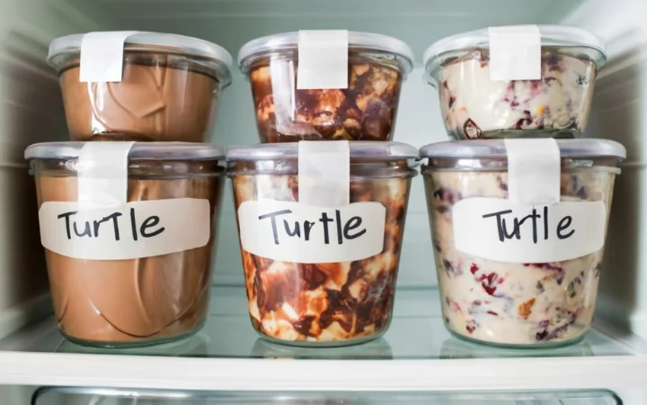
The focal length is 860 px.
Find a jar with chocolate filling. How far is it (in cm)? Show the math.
Location: (128, 239)
Edges: (124, 142), (131, 346)
Size in pixels = √((131 − 124)² + (346 − 142)²) = 204 px
True size ≈ 10.9 cm
Depth = focal length × true size ÷ size in pixels = 860 × 10.9 ÷ 204 = 46.0 cm
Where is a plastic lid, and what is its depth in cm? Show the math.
Location: (500, 149)
Edges: (420, 151), (624, 149)
Size in pixels = √((624 − 420)² + (151 − 149)²) = 204 px
True size ≈ 10.8 cm
Depth = focal length × true size ÷ size in pixels = 860 × 10.8 ÷ 204 = 45.5 cm
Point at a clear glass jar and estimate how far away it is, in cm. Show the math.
Location: (514, 283)
Edges: (501, 141), (521, 346)
Size in pixels = √((521 − 501)² + (346 − 141)²) = 206 px
True size ≈ 11.0 cm
Depth = focal length × true size ÷ size in pixels = 860 × 11.0 ÷ 206 = 45.9 cm
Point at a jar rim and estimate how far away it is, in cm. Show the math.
Location: (134, 153)
Edges: (24, 151), (224, 153)
Size in pixels = √((224 − 24)² + (153 − 151)²) = 200 px
True size ≈ 10.6 cm
Depth = focal length × true size ÷ size in pixels = 860 × 10.6 ÷ 200 = 45.6 cm
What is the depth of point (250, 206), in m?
0.46
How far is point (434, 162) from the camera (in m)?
0.47
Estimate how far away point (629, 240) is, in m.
0.49
